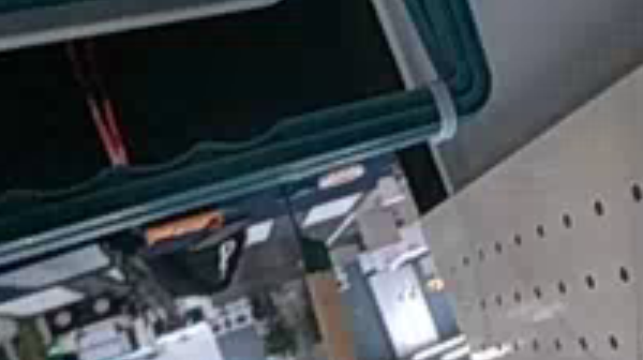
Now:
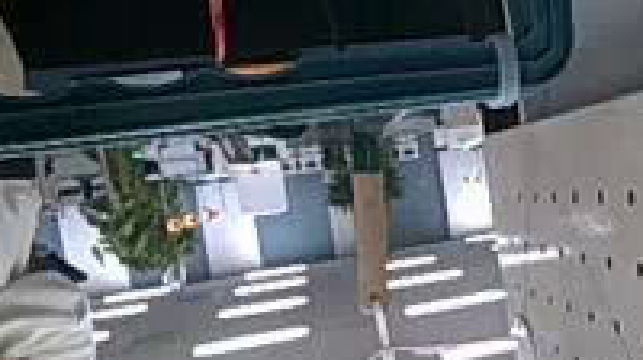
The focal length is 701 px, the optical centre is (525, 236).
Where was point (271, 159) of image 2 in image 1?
[199, 322]
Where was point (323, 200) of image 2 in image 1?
[260, 354]
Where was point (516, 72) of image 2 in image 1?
[451, 107]
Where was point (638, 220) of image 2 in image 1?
[578, 237]
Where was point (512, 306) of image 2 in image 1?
out of view
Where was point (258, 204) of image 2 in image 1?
out of view
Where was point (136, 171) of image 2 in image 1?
out of view
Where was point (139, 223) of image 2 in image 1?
out of view
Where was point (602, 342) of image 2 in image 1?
out of view
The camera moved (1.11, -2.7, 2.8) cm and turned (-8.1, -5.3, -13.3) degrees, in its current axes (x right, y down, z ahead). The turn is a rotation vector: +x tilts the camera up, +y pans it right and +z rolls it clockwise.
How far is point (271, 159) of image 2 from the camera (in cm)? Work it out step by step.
Same point in image 1: (199, 322)
Lens distortion: small
Without the rotation = (199, 322) rotated by (8.1, 5.3, 13.3) degrees = (275, 155)
Disparity in x = 275 - 271 = 4 px, too small to triangulate
Estimated depth: about 752.6 cm
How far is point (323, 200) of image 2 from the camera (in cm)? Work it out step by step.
Same point in image 1: (260, 354)
Lens distortion: small
Without the rotation = (260, 354) rotated by (8.1, 5.3, 13.3) degrees = (325, 198)
Disparity in x = 325 - 323 = 2 px, too small to triangulate
Estimated depth: about 769.1 cm
